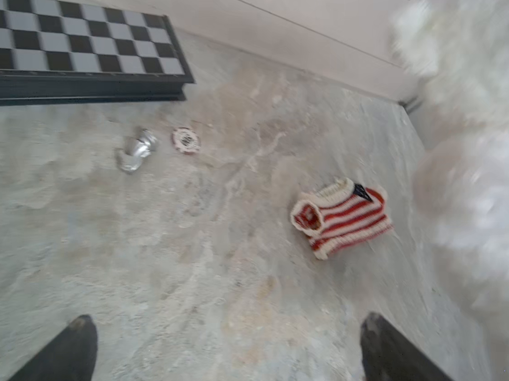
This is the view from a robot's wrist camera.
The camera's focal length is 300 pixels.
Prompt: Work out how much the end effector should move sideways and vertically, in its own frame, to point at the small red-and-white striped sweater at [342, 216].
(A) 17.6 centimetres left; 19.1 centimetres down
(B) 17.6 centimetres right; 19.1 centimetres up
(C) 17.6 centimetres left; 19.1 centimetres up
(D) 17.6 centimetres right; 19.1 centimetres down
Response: D

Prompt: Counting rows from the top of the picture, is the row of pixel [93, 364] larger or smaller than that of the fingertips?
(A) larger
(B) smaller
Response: A

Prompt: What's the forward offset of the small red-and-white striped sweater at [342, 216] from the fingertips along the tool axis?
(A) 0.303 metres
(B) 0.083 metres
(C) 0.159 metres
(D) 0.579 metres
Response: A

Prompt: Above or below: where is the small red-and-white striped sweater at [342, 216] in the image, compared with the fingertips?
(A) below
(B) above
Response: B

